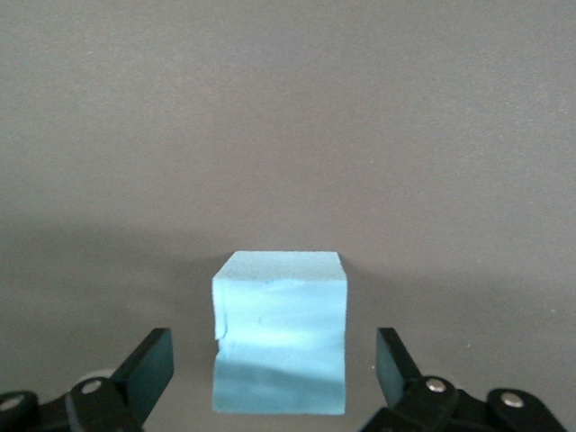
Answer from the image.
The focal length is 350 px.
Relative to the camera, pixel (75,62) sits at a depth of 188 millimeters.
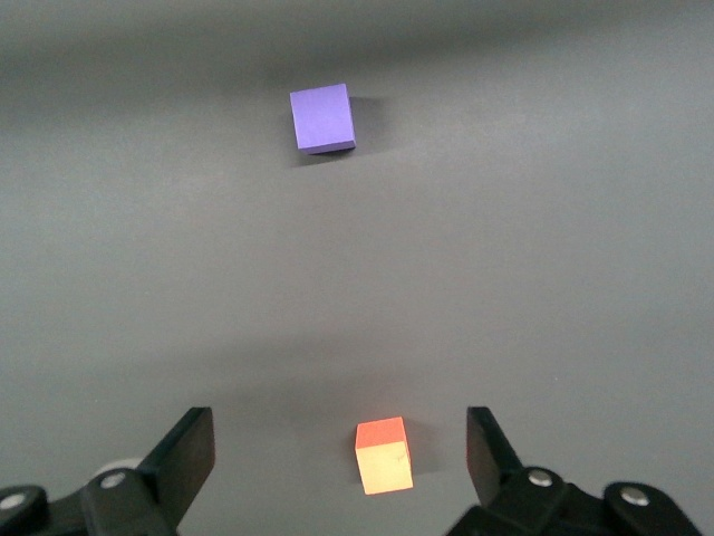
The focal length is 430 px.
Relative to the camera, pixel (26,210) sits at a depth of 551 millimeters.
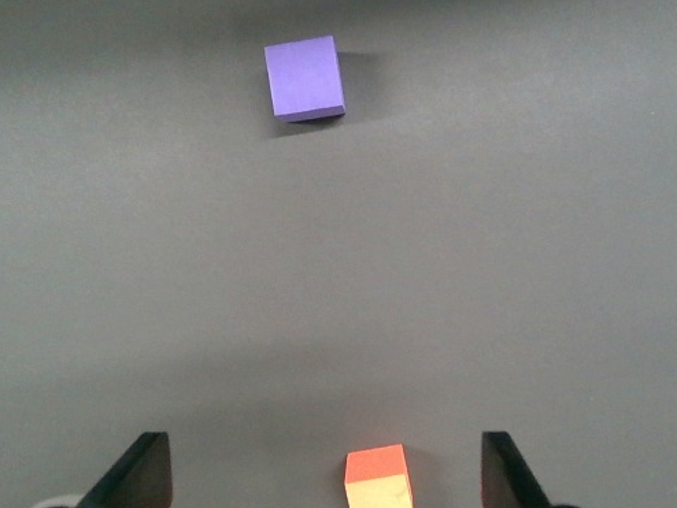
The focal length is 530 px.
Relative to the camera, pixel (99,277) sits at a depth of 563 millimeters.
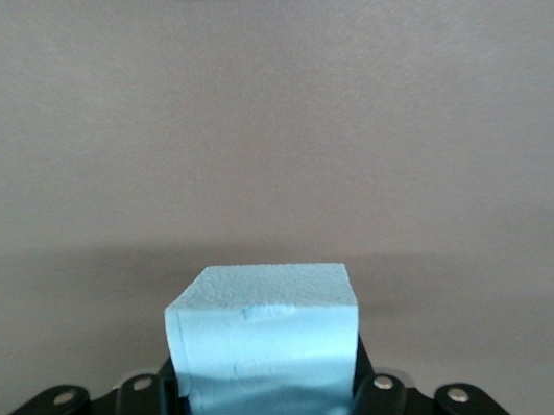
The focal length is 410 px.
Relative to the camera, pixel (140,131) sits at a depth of 250 millimeters.
